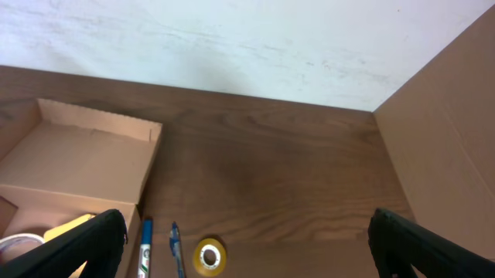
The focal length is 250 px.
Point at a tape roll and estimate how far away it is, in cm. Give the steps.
Position in the image: (210, 266)
Endpoints: (195, 250), (225, 265)
Size in pixels = √((225 - 195)² + (265 - 250)²) = 34 px
True size ≈ 5.5 cm
Distance = focal length × true size / size in pixels = 250 × 5.5 / 34 = 40.4 cm
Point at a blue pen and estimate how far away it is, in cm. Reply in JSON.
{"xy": [143, 258], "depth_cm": 39.0}
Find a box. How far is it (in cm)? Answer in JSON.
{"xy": [66, 177], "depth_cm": 35.3}
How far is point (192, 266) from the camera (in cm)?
41.3
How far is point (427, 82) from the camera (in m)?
0.585
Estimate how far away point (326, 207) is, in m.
0.537
